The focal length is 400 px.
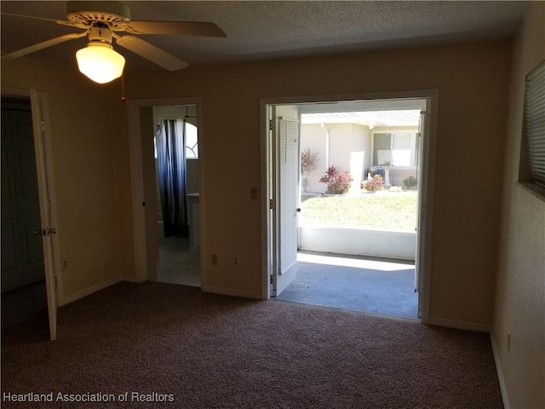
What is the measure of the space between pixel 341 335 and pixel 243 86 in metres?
2.44

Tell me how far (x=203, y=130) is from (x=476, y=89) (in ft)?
8.09

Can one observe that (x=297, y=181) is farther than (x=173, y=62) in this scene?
Yes

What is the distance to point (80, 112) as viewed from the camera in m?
4.07

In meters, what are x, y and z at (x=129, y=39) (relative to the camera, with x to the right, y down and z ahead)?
(-0.73, -0.85, 2.04)

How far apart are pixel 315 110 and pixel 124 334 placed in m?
3.56

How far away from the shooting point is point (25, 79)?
3555 mm

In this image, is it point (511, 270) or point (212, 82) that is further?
point (212, 82)

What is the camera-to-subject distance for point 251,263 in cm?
407

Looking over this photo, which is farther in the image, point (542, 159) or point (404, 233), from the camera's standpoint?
point (404, 233)

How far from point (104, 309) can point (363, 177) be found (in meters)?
7.63

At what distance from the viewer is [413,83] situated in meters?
3.29

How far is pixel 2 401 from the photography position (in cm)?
240

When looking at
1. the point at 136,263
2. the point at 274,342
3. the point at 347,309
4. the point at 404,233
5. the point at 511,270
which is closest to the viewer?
the point at 511,270

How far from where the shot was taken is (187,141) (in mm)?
6957

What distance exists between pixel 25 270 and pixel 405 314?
4193 mm

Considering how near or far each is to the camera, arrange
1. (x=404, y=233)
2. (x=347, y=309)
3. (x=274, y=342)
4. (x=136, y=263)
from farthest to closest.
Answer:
1. (x=404, y=233)
2. (x=136, y=263)
3. (x=347, y=309)
4. (x=274, y=342)

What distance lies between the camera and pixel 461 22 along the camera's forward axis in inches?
103

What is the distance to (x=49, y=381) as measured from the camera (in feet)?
8.56

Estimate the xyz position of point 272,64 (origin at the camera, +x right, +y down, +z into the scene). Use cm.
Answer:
(0, -131, 372)

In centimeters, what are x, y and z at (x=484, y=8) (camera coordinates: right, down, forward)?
(126, -116, 236)

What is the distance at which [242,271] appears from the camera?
13.5 ft

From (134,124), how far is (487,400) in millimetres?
4019
